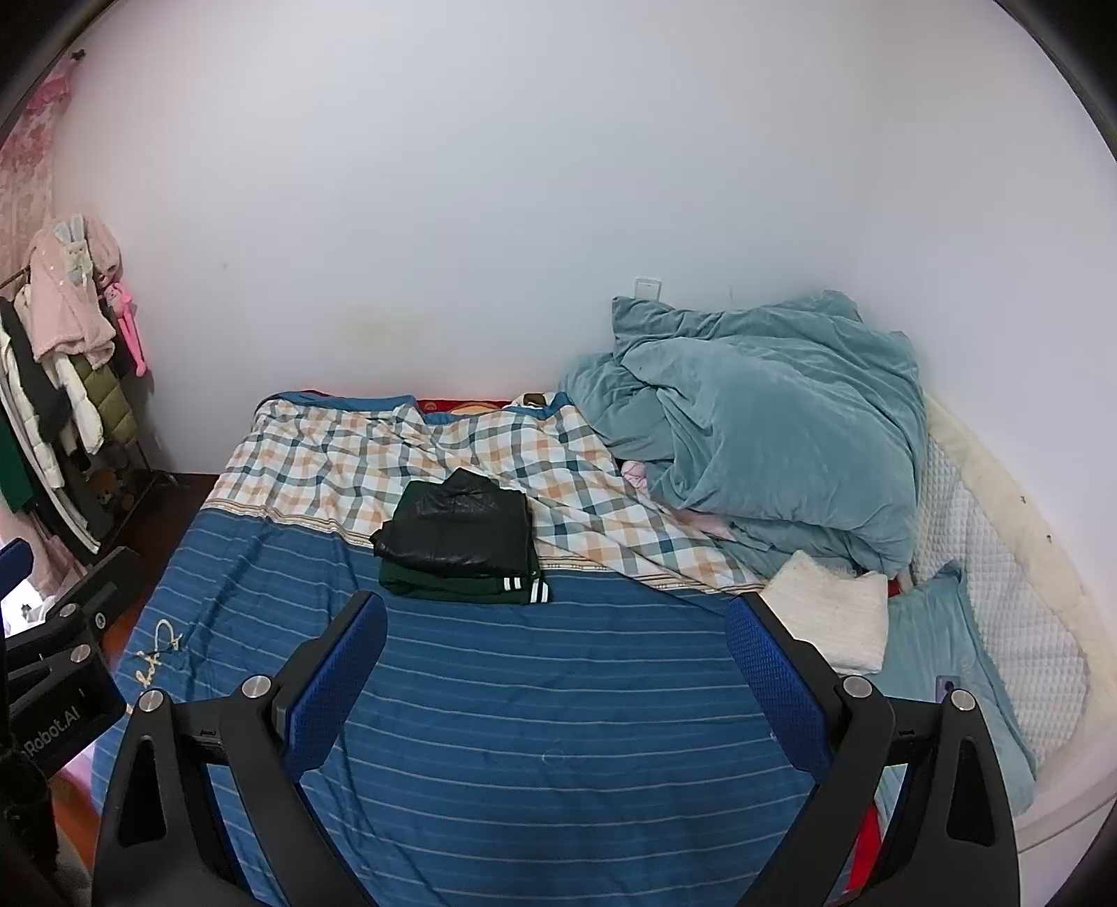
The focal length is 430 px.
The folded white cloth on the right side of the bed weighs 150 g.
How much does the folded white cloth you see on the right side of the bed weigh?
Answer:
150 g
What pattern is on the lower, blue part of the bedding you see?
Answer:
Thin pale horizontal stripes
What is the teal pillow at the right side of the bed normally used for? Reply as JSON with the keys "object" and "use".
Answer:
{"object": "teal pillow", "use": "supporting the head while sleeping or resting"}
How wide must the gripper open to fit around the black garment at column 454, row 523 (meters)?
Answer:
0.293
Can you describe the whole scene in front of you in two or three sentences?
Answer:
I'm looking at a bed in the corner of a room with pale walls, with a small stack of folded clothes near its middle. A big rumpled teal blanket is heaped at the back right, with a folded white cloth and a teal pillow nearby. Clothes hang on a rack at the left, and my gripper's dark fingers with blue pads are in the foreground.
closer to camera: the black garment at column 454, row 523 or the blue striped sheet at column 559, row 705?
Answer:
blue striped sheet
